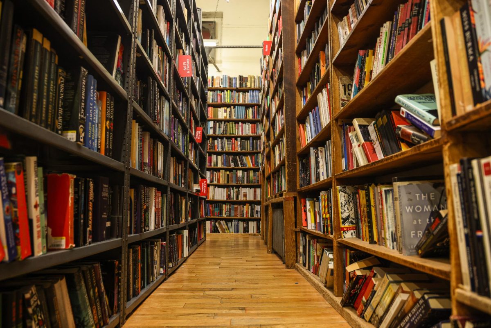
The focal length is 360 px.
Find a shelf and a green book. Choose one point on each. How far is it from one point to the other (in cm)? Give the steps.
Shelf: pixel (401, 259), depth ≈ 101.7 cm
Green book: pixel (420, 106), depth ≈ 102.3 cm
Gap across the image ≈ 43.8 cm
Depth gap = 102.3 - 101.7 = 0.6 cm
Distance = sqrt(gap across the image^2 + depth gap^2) = sqrt(43.8^2 + 0.6^2) = 43.8 cm
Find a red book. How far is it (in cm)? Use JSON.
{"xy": [19, 209], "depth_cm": 84.2}
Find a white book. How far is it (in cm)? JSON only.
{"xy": [460, 226], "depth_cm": 77.8}
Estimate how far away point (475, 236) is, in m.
0.741
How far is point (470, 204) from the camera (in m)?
0.752
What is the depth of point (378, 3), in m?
1.253
